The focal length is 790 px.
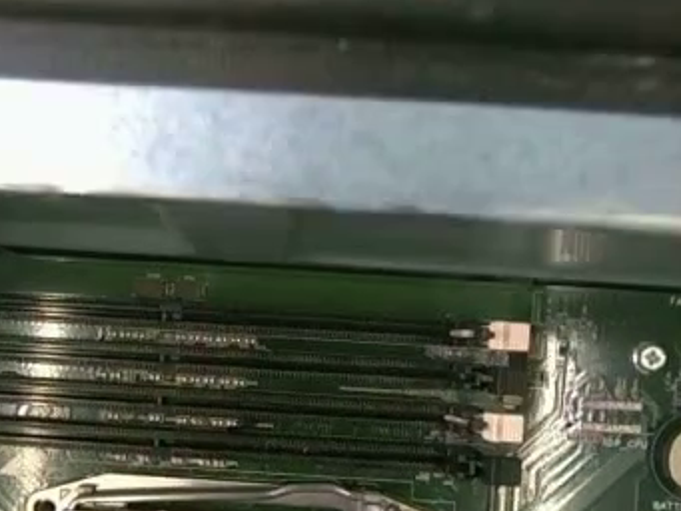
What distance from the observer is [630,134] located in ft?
0.160

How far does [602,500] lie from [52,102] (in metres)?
0.188

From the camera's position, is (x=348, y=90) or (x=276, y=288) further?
(x=276, y=288)

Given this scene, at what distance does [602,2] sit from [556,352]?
0.534 ft

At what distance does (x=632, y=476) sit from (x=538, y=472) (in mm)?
24

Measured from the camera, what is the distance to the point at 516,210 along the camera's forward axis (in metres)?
0.048

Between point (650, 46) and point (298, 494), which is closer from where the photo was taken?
point (650, 46)

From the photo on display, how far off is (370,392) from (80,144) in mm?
156

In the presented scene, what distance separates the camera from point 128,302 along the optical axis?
7.55 inches

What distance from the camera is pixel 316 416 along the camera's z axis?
0.633ft

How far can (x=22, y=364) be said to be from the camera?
187 mm

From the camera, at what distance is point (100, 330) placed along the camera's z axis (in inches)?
7.49

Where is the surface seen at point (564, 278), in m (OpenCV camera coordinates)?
(0.055, 0.006, 0.201)

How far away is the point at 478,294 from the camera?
200mm

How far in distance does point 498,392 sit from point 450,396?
0.044 ft

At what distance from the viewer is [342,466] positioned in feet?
0.632

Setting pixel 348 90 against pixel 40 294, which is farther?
pixel 40 294

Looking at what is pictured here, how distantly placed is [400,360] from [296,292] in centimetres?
3.1

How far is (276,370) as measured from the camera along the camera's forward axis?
193mm

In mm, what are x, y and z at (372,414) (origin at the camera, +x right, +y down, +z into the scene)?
(8, 39, 194)

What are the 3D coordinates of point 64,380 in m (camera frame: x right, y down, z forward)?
(-0.068, 0.031, 0.188)
